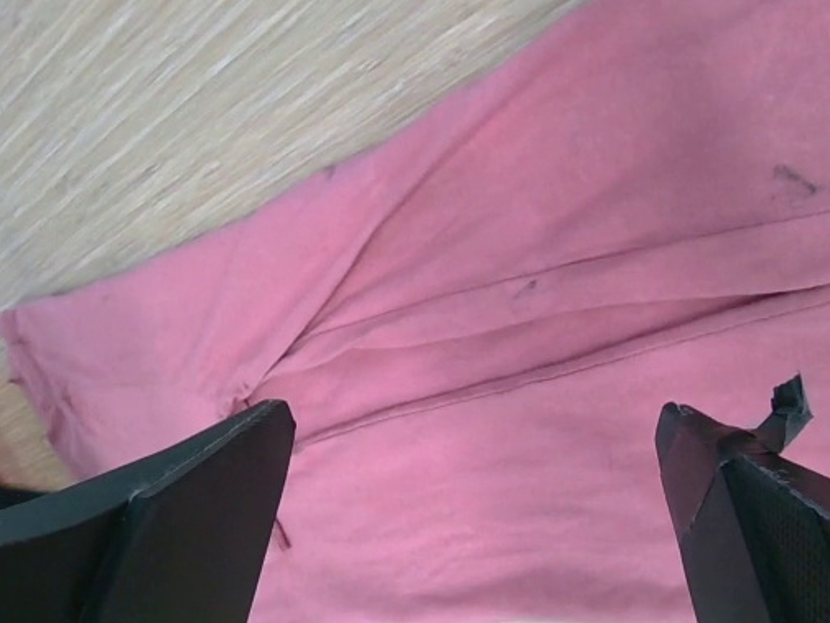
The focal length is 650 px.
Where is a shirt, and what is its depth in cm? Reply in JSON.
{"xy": [613, 271], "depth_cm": 27.4}
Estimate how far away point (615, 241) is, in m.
0.271
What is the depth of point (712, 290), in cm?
25.6
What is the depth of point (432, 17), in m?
0.289
